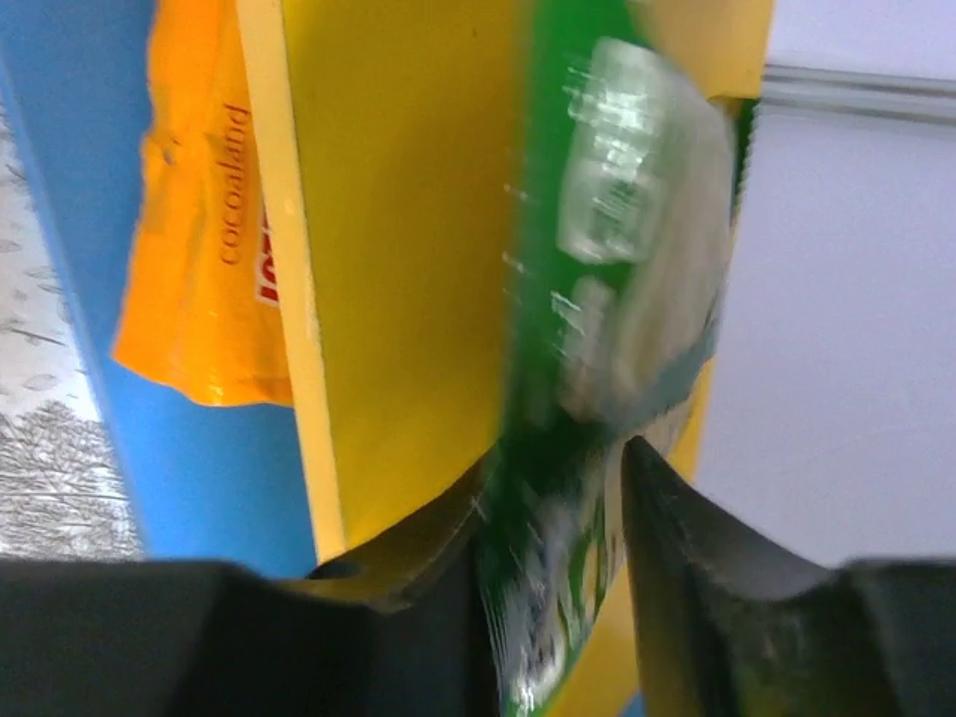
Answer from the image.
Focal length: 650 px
tool tip to the bag near (200, 342) along axis (cm): 3.8
fingertip plane to the yellow board near (384, 78) (cm): 3.1
the bag near (200, 342) left-right relation to gripper: left
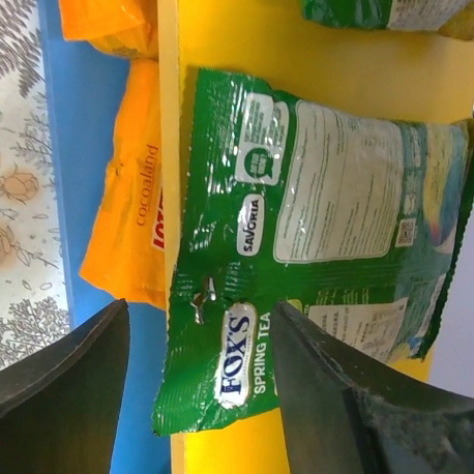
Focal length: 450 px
tool tip to the yellow board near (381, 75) along axis (cm): 10.4
the yellow board left-right relation to gripper: right
